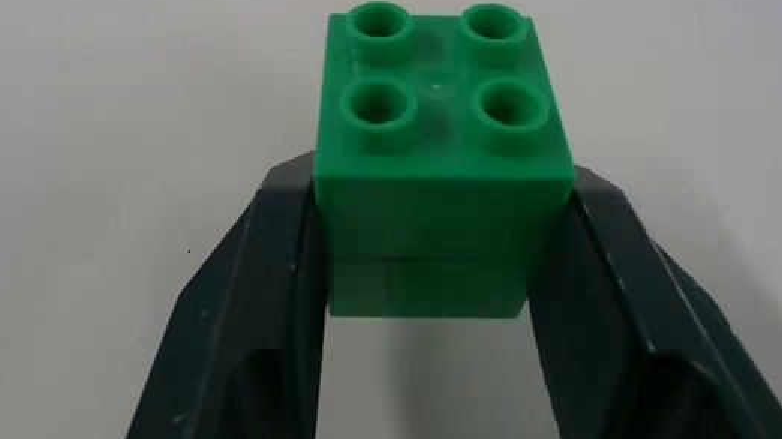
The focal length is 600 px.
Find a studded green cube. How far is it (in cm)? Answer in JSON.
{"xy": [444, 159], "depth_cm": 7.4}
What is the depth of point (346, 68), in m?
0.086
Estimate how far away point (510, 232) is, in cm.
7.9
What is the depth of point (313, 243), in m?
0.075
